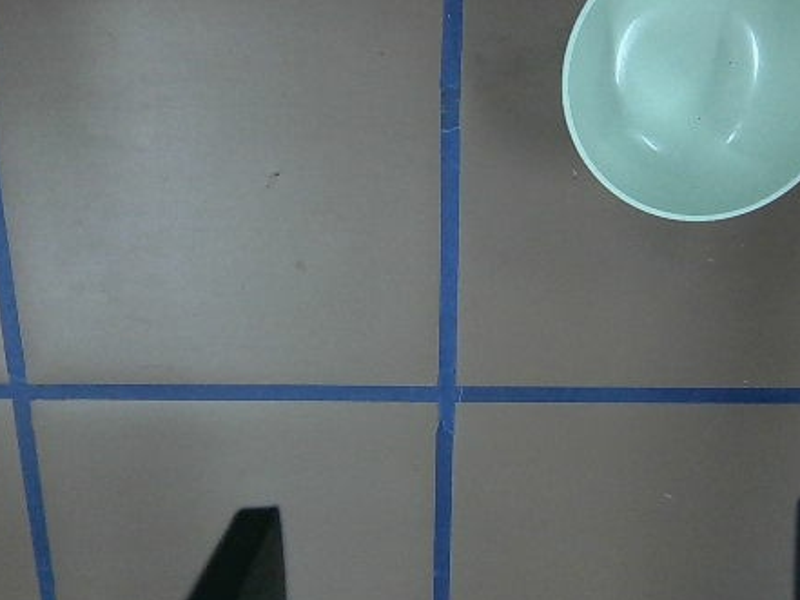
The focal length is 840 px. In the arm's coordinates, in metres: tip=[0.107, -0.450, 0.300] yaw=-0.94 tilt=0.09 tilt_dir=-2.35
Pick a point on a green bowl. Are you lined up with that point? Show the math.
Green bowl: at (708, 82)
Going straight down, the gripper lands at: (485, 209)
Error right in the image ≈ 0.118 m
Error up in the image ≈ 0.066 m
Image right, in the arm's axes = (cos(yaw), sin(yaw)) = (cos(-0.94), sin(-0.94)) = (0.590, -0.808)
Image up, in the arm's axes = (-sin(yaw), cos(yaw)) = (0.808, 0.590)
Move = error right · image right + error up · image up = 0.118 · (0.590, -0.808) + 0.066 · (0.808, 0.590) = (0.123, -0.056) m
Target = tip + move = (0.107, -0.450) + (0.123, -0.056) = (0.230, -0.506) m
Distance to move = √(0.123² + (-0.056)²) = 0.135 m
Lined up (within 0.02 m)? 0.135 ≥ 0.02, so no
